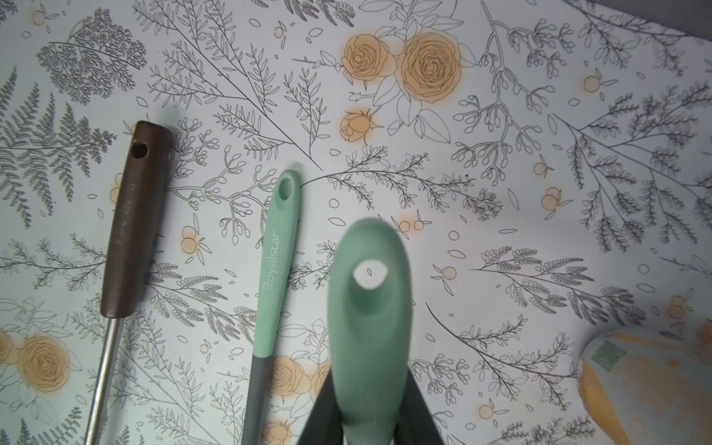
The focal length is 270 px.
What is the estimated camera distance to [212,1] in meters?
0.175

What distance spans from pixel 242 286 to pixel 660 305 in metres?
0.267

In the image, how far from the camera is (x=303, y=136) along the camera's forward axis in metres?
0.174

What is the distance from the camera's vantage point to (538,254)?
163 mm

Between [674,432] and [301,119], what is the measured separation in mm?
230

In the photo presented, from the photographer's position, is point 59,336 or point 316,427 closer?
point 316,427

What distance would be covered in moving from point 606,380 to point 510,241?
0.082m

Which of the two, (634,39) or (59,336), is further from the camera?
(59,336)

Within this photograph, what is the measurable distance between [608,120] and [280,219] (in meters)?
0.207

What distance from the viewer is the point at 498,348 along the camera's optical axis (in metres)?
0.168

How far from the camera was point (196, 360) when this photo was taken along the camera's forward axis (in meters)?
0.188

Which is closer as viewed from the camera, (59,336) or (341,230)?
(341,230)

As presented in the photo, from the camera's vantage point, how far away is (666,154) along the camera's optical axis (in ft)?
0.504

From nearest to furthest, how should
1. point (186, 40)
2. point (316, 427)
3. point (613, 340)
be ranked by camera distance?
point (316, 427)
point (613, 340)
point (186, 40)

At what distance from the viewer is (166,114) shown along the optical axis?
0.182m

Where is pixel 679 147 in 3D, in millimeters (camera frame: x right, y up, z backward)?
(194, 42, -153)

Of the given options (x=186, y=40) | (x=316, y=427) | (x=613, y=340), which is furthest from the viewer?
(x=186, y=40)

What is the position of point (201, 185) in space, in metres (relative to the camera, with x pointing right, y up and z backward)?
(-0.103, 0.023, -0.182)

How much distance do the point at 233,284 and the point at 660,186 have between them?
0.276 m

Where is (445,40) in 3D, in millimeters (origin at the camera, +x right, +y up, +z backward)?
(55, 105, -163)

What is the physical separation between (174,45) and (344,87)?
116mm

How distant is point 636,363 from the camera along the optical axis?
0.127 metres

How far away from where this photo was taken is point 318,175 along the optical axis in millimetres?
174
